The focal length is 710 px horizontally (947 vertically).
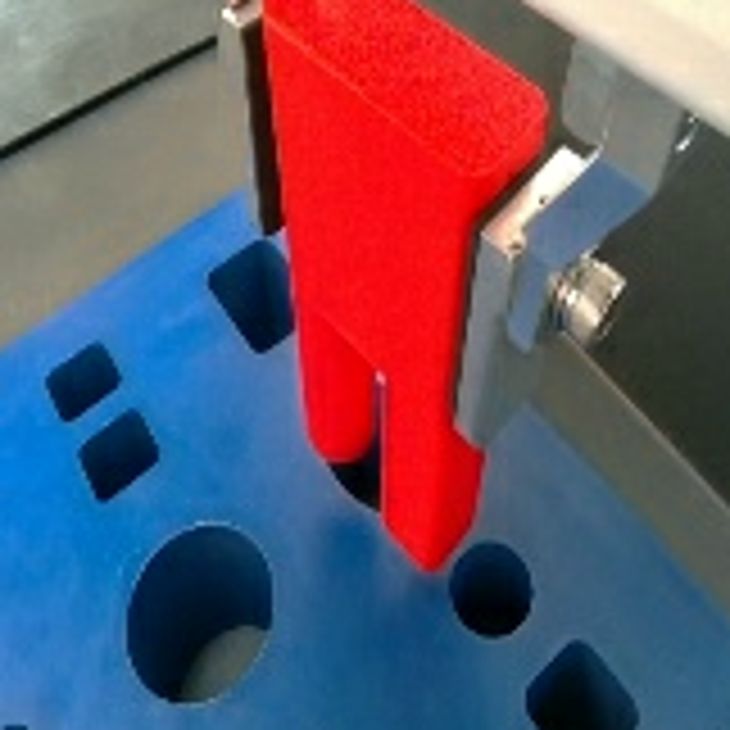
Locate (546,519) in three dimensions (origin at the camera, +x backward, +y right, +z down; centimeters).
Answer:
(-20.3, 5.2, 3.4)

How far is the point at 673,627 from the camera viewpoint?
183mm

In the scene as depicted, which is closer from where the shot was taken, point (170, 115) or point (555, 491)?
point (555, 491)

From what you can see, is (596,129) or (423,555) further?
(423,555)

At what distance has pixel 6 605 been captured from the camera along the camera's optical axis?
204 millimetres

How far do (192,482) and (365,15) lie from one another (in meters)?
0.14

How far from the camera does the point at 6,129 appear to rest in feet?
1.37

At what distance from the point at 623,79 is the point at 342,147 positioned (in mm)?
48

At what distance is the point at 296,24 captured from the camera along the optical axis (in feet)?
0.39

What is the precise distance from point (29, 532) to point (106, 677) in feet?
0.17

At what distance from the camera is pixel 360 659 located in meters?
0.19

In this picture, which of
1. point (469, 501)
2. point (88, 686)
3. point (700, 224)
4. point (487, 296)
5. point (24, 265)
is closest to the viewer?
point (487, 296)

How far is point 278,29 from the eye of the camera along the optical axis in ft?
0.40

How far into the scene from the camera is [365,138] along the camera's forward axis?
0.12 meters

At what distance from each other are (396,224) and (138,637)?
0.13 m

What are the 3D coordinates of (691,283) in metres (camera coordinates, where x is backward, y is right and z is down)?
(-0.255, 0.116, -0.022)

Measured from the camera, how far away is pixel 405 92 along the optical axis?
0.368 feet

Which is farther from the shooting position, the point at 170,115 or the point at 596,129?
the point at 170,115

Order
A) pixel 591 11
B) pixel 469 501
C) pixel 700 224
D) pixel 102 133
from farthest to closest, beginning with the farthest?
pixel 102 133
pixel 700 224
pixel 469 501
pixel 591 11

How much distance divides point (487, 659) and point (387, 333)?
0.268ft

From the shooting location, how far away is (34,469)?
230 mm

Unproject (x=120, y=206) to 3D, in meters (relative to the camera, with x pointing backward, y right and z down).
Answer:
(-0.383, -0.132, -0.064)

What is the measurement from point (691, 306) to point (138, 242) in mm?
260
